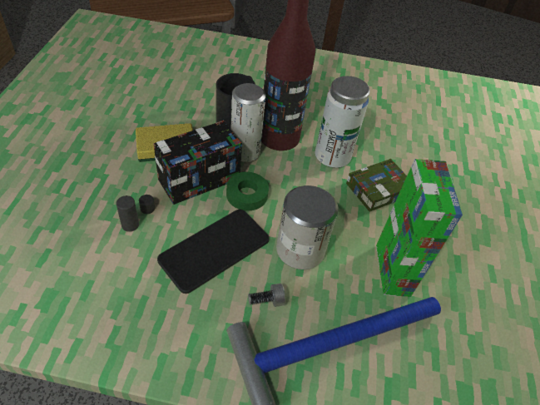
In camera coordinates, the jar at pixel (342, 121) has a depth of 76 centimetres.
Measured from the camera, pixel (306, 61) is 73 centimetres away.
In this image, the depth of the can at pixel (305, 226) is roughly 62 centimetres.
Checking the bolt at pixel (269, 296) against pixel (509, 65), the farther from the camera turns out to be pixel (509, 65).
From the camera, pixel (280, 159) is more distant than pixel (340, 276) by 15 centimetres.
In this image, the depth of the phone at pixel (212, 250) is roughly 70 centimetres.
